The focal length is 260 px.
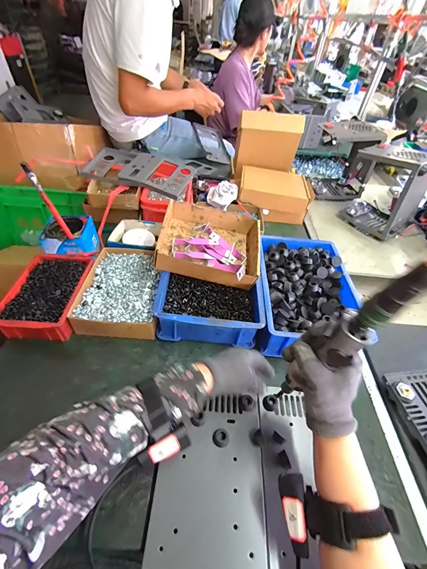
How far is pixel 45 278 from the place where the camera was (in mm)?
571

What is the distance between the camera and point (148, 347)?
0.521 metres

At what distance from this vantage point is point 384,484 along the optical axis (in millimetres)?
401

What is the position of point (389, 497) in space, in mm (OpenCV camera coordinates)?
(257, 311, 388)

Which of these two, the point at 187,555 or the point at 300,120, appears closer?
the point at 187,555

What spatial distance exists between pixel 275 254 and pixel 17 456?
0.532m

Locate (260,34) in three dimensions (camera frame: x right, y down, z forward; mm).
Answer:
(250, -1335, 1400)

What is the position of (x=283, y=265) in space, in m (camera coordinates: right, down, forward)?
(0.158, -0.043, 0.594)

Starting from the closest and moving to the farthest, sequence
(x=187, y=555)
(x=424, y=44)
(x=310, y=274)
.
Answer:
(x=187, y=555) < (x=310, y=274) < (x=424, y=44)

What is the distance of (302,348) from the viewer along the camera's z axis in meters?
0.304

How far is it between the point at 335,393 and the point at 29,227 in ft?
3.650

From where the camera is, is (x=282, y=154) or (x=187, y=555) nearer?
(x=187, y=555)

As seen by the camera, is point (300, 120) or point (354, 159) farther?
point (354, 159)

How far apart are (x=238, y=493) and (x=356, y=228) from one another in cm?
86.6

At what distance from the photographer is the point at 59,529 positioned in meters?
0.265

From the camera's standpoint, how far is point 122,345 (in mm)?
528

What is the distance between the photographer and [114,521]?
36.1 cm

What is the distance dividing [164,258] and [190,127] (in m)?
0.882

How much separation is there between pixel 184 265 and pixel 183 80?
1088 millimetres

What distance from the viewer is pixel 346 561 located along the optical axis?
0.832 feet

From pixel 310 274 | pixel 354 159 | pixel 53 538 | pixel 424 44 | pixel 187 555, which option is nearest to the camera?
pixel 53 538

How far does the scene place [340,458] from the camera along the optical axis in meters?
0.286

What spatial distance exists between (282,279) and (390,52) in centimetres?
201.4
